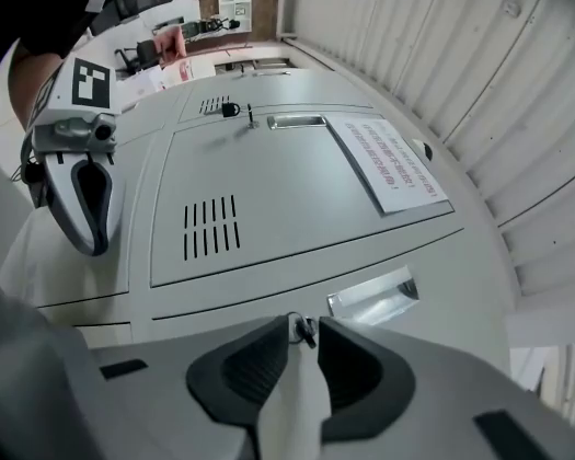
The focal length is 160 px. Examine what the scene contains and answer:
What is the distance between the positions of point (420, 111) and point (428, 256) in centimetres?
165.1

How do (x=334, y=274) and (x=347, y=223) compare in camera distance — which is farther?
(x=347, y=223)

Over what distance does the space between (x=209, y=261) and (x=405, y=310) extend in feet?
0.66

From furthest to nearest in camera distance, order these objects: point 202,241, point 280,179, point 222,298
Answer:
1. point 280,179
2. point 202,241
3. point 222,298

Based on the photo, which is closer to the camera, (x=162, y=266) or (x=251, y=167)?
(x=162, y=266)

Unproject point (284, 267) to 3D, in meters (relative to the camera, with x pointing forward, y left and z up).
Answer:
(0.151, 0.003, -0.035)

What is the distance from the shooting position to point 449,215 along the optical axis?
0.19 m

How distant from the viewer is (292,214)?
17.7 cm

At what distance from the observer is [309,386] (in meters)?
0.10

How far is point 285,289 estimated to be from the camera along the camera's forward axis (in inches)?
5.59

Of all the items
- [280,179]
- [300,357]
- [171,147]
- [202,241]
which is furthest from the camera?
[171,147]

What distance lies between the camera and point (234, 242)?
16.1 centimetres

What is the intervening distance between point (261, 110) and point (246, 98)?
7.1 centimetres

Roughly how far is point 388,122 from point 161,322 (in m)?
0.49

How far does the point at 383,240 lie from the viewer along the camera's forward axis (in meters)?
0.17

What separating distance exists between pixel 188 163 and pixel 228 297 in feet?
0.62

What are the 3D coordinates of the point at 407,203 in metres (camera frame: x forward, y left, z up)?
(0.189, -0.160, 0.038)

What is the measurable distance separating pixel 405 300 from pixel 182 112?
0.49 m

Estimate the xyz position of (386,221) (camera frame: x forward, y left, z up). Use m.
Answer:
(0.176, -0.116, 0.011)

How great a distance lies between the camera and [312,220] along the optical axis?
17.4 cm

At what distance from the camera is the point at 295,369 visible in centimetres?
11.1

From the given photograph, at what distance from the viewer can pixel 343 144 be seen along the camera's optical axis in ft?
0.76

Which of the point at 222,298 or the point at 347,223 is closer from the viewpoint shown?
the point at 222,298
